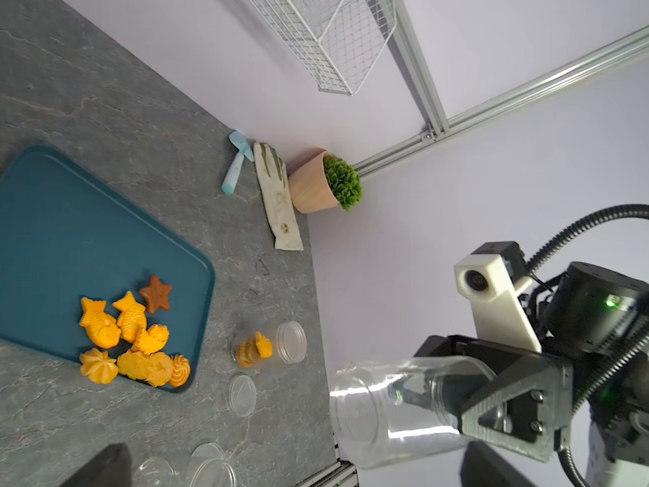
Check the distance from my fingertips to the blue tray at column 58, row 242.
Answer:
approx 0.407 metres
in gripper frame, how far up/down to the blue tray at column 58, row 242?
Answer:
0.057 metres down
